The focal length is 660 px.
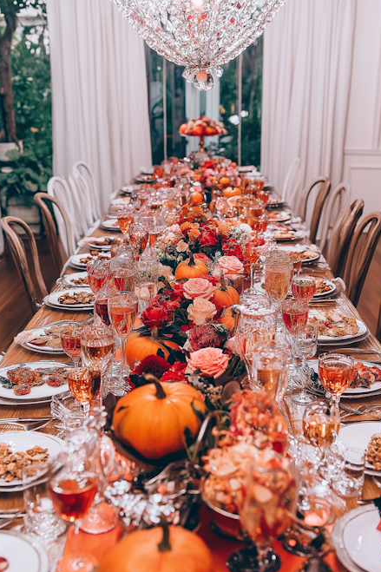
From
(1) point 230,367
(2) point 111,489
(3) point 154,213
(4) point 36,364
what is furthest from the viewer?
(3) point 154,213

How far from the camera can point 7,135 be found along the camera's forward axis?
280 inches

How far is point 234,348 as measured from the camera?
139 cm

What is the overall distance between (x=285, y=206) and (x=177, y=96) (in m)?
2.99

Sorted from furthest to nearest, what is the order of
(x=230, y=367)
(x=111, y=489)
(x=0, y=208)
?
(x=0, y=208) → (x=230, y=367) → (x=111, y=489)

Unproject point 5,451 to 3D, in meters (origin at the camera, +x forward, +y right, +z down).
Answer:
(1.30, -0.37, 0.33)

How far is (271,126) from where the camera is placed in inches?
261

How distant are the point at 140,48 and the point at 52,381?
535 centimetres

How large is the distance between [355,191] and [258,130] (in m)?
1.22

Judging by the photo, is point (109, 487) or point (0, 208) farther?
point (0, 208)

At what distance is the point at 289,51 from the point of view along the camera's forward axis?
6.37 metres

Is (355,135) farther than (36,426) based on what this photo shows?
Yes

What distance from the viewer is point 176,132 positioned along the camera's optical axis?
7048 mm

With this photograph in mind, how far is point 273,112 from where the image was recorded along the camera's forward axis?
659 centimetres

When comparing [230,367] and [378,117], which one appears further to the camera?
[378,117]

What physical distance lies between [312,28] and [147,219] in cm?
441

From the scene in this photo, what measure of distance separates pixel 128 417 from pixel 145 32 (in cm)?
303

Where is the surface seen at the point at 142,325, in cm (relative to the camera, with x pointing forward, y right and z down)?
(163, -12, 10)

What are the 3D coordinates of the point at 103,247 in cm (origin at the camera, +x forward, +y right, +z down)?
(316, -42, -18)

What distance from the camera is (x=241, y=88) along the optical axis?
6.90 metres

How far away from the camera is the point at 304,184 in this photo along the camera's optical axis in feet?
22.4

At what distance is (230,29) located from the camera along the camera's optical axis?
3.43m

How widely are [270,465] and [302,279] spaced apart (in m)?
1.14
